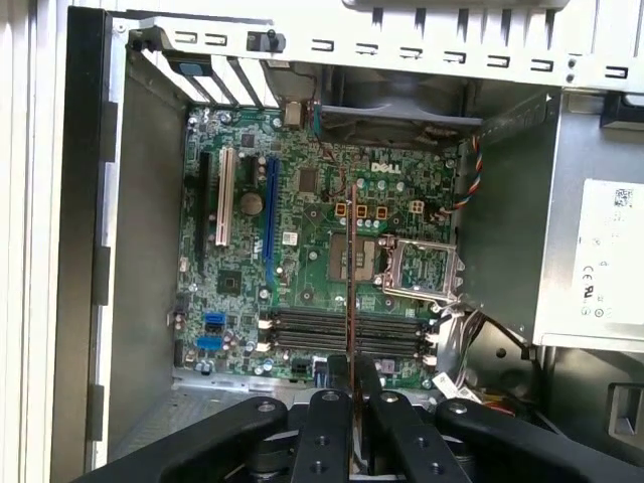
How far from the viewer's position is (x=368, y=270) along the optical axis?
0.36 meters

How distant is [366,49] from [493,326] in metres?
0.29

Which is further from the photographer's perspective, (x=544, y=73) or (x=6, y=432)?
(x=6, y=432)

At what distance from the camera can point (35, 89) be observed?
0.37 m

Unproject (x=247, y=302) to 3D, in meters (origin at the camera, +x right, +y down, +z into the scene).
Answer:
(-0.070, 0.052, 0.369)

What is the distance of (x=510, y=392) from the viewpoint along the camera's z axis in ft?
1.25

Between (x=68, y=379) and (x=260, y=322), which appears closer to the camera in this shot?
(x=68, y=379)

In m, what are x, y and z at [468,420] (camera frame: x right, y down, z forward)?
(0.038, 0.045, 0.103)

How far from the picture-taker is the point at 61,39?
1.193 ft

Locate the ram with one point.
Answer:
[351, 273]

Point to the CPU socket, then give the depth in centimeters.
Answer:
(418,266), 36.4 centimeters

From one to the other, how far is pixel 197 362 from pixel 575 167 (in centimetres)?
33.6

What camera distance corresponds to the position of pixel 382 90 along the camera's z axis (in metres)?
0.22

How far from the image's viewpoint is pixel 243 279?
36.7 centimetres

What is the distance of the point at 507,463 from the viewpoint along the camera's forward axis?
93mm

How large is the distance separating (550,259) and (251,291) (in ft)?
0.81

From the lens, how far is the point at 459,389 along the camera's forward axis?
343 mm

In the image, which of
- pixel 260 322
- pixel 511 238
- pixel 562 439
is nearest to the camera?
pixel 562 439

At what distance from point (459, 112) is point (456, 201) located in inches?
6.11
